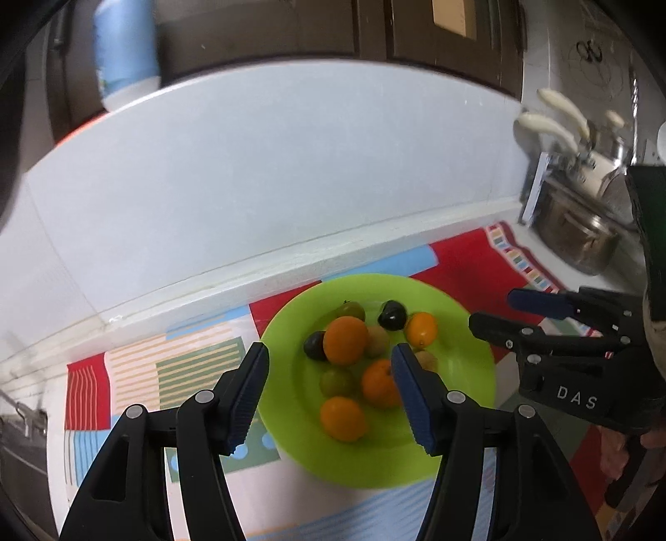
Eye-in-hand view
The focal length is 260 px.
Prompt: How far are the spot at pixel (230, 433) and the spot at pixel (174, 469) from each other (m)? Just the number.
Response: 0.174

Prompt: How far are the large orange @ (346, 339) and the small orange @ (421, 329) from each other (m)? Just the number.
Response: 0.072

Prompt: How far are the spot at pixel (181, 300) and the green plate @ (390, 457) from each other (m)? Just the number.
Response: 0.244

